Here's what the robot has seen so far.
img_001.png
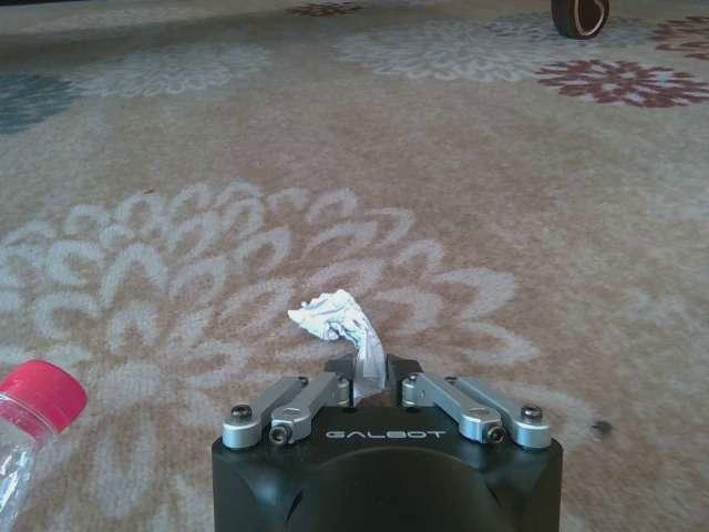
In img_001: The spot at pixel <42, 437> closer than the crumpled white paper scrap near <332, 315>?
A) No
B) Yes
B) Yes
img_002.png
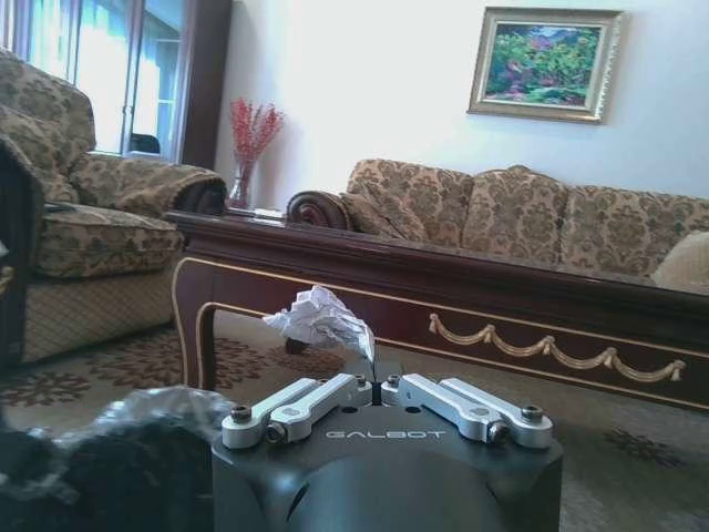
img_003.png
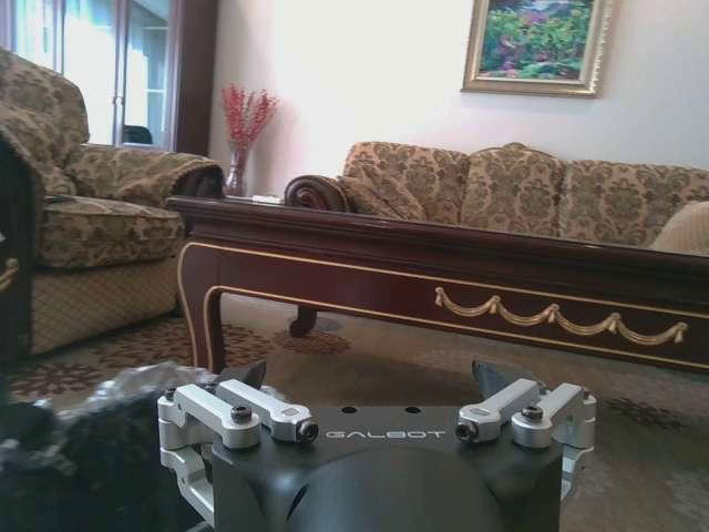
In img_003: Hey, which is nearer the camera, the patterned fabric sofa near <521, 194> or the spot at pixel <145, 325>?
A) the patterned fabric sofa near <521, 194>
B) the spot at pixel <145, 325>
B) the spot at pixel <145, 325>
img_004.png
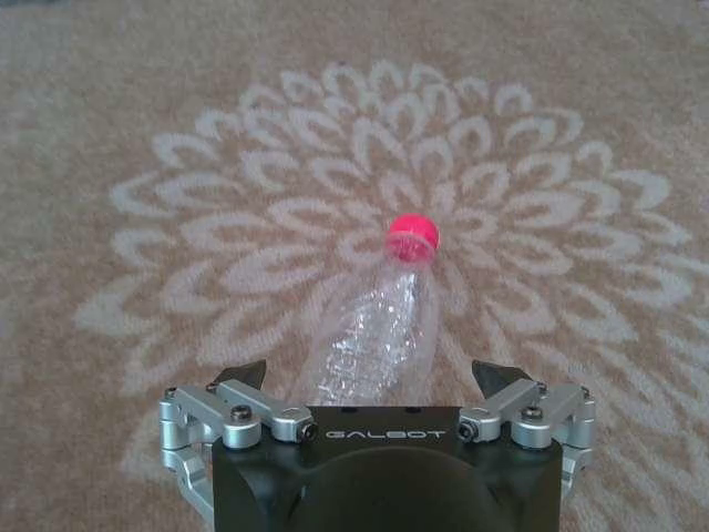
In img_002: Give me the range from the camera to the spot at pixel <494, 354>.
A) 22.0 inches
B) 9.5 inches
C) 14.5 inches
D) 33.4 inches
D) 33.4 inches
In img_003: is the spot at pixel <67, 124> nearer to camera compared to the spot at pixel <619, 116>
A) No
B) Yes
B) Yes
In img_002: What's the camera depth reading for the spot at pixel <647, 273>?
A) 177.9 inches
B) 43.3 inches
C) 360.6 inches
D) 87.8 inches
D) 87.8 inches
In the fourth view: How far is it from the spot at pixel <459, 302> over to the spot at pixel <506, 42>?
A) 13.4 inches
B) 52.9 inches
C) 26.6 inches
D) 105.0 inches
A) 13.4 inches
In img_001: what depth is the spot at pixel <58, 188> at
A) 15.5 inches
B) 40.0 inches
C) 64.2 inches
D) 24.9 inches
A) 15.5 inches
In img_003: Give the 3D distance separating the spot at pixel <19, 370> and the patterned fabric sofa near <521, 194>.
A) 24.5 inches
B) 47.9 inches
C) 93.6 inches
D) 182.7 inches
C) 93.6 inches
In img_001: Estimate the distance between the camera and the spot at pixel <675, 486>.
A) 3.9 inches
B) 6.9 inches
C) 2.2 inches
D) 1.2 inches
B) 6.9 inches
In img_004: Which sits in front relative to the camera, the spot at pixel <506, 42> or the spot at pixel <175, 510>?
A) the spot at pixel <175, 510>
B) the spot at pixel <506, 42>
A) the spot at pixel <175, 510>
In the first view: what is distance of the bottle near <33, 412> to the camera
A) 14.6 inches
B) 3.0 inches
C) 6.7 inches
C) 6.7 inches
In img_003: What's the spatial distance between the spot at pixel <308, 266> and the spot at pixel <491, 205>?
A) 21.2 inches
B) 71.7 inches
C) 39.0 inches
B) 71.7 inches
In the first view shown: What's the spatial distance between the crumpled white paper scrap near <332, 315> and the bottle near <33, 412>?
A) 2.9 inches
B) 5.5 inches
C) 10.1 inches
B) 5.5 inches
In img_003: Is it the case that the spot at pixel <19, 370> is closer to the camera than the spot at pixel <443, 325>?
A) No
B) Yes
A) No
